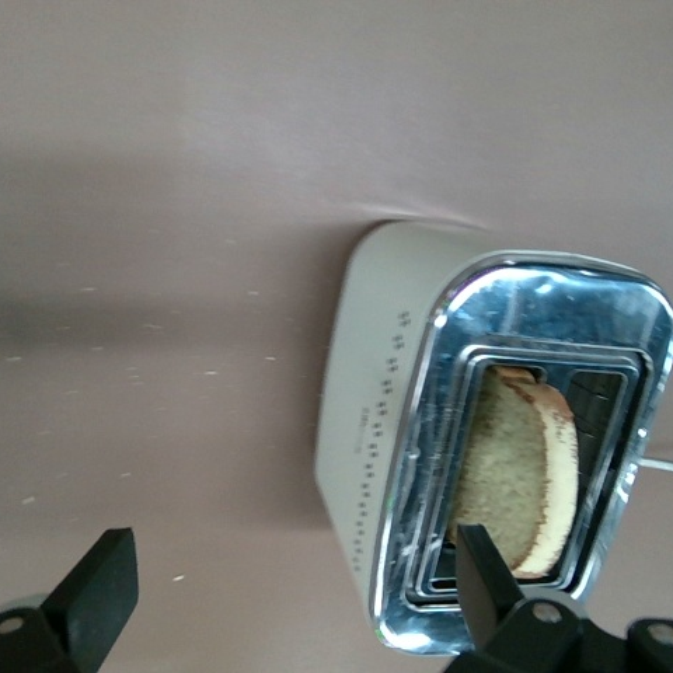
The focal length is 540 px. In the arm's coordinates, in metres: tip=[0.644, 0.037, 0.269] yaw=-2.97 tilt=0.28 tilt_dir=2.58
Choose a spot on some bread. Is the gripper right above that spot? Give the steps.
Bread: pixel (520, 470)
Spot straight below the gripper: (241, 314)
Offset right in the image ≈ 0.121 m
Offset up in the image ≈ -0.035 m
Image right, in the arm's axes = (cos(yaw), sin(yaw)) = (cos(-2.97), sin(-2.97)) = (-0.985, -0.171)
Image up, in the arm's axes = (-sin(yaw), cos(yaw)) = (0.171, -0.985)
Move = offset right × image right + offset up × image up = 0.121 × (-0.985, -0.171) + (-0.035) × (0.171, -0.985) = (-0.125, 0.014) m
Goal = tip + move = (0.644, 0.037) + (-0.125, 0.014) = (0.519, 0.051) m
Distance to move = √((-0.125)² + 0.014²) = 0.126 m
Lined up (within 0.02 m)? 0.126 ≥ 0.02, so no
